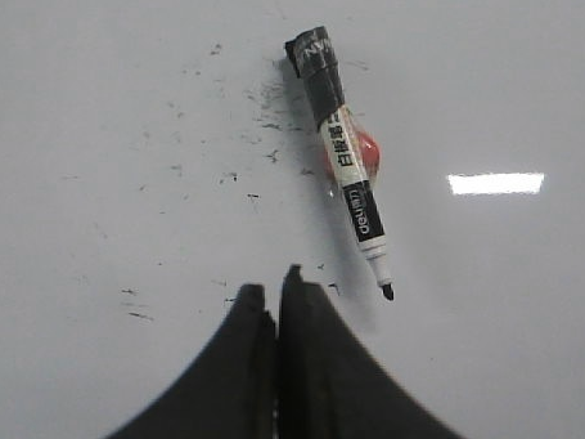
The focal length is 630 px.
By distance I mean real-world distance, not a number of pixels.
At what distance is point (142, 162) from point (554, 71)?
22.3 cm

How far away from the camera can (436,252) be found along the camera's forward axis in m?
0.330

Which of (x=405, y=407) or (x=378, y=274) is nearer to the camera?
(x=405, y=407)

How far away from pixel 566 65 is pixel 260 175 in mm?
172

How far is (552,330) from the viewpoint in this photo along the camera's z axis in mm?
329

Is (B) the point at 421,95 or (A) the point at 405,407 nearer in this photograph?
(A) the point at 405,407

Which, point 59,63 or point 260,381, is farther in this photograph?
point 59,63

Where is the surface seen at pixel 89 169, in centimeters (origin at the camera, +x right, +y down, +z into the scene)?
(-10.8, -2.7, 33.3)

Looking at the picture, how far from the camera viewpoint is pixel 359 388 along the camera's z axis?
84 millimetres

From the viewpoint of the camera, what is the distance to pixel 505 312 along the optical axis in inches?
12.97

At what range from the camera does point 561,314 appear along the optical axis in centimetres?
32.9

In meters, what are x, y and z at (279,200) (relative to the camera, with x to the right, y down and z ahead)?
(-0.007, -0.010, 0.332)

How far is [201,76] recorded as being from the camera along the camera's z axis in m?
0.334

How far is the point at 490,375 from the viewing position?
12.94 inches

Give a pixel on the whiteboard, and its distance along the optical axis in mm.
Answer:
(26, 59), 336 mm

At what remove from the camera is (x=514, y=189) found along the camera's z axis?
0.331 m

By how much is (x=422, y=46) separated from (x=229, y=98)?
0.107m

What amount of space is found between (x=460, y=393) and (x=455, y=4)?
0.203 metres

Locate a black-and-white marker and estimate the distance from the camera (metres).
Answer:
(342, 164), 0.307 metres
